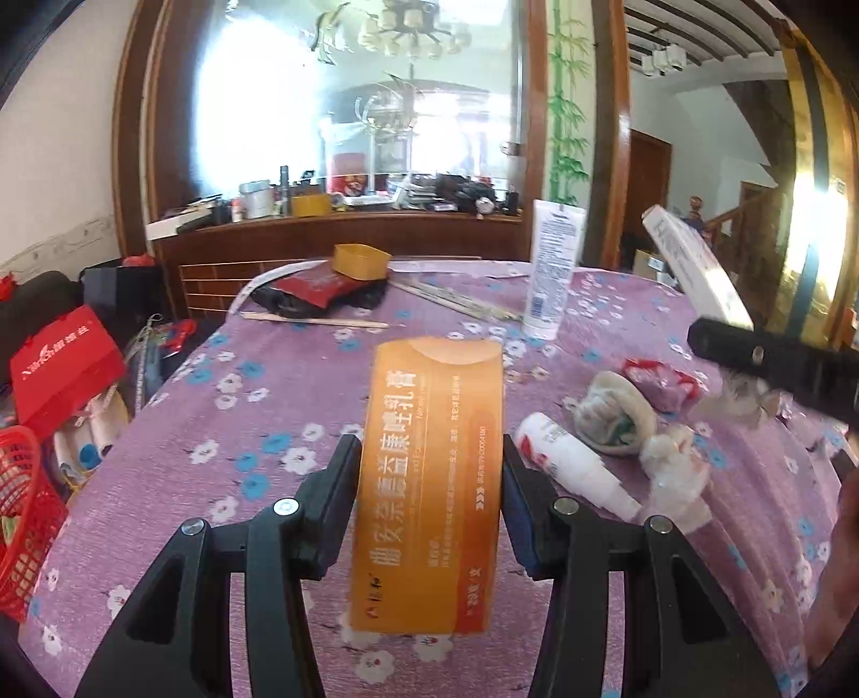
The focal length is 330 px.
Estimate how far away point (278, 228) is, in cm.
76.1
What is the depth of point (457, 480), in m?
0.10
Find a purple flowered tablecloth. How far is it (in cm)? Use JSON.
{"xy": [226, 430], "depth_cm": 22.4}
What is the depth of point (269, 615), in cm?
4.3
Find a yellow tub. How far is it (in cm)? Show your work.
Location: (358, 262)
Endpoints: (332, 256), (388, 268)
Span in pixels = sqrt((388 - 332)^2 + (268 - 256)^2) = 57 px
Actual span: about 7.6 cm
Depth = focal length * actual span / span in pixels = 330 * 7.6 / 57 = 44.0 cm
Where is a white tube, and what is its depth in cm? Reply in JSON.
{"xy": [553, 269], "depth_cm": 34.2}
